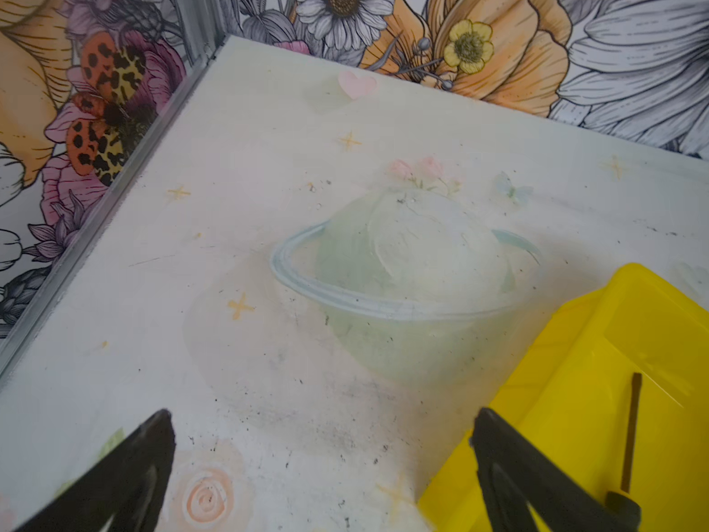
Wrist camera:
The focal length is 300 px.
Operator: Does the table near (203, 257) lie beyond 0.2 m of the camera? Reply YES or NO.
Robot: YES
Operator: Does the surface at (236, 13) lie beyond 0.6 m of the camera? Reply YES or NO.
Robot: NO
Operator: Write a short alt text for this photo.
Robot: A robot gripper's view of a worn white surface with a faded ringed planet design, beside a yellow container and a bold flower pattern.
Operator: How far does the camera sit from the surface at (191, 379)? Report lengths in metres. Reply in plain English.
Robot: The z-distance from the camera to the surface at (191, 379) is 0.237 m.
Operator: How far is the table near (203, 257) from the surface at (275, 87)? Report lengths in metres. Reply in plain English.
Robot: Measured in 3D, the distance from the table near (203, 257) to the surface at (275, 87) is 0.241 m.
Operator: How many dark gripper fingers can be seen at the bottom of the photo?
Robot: Two fingers
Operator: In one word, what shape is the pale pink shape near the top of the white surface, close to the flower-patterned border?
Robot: Heart
